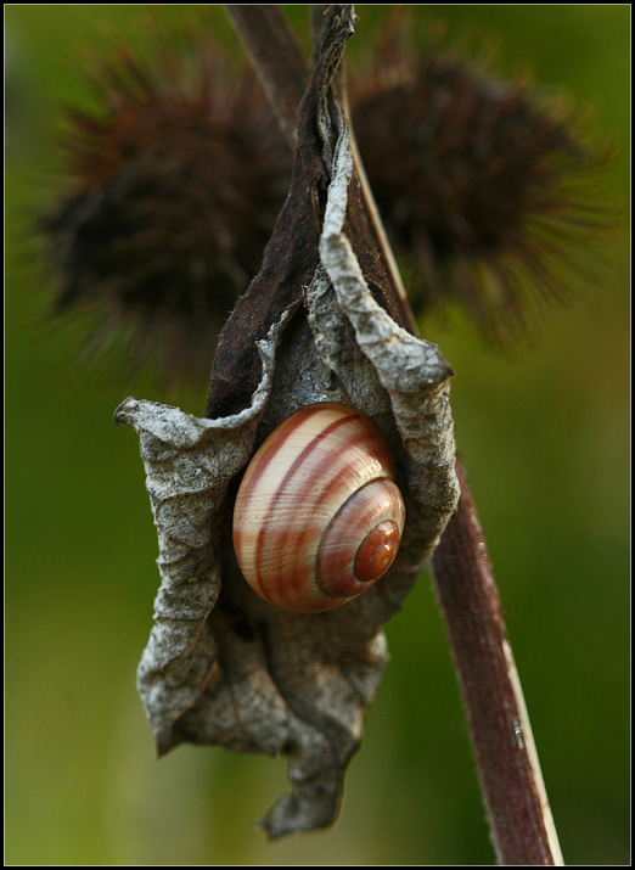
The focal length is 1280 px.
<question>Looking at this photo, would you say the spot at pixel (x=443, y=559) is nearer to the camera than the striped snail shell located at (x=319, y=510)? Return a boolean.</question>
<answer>False</answer>
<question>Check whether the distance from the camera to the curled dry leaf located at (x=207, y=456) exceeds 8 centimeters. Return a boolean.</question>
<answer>True</answer>
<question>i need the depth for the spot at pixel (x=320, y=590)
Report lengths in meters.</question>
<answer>0.116 meters or so.</answer>
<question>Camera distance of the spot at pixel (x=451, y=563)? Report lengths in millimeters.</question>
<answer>Around 134 millimeters.</answer>
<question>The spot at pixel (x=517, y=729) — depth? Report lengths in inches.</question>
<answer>5.2 inches.</answer>
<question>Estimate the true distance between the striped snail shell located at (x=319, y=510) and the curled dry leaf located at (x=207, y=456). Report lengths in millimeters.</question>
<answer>I get 12 millimeters.</answer>
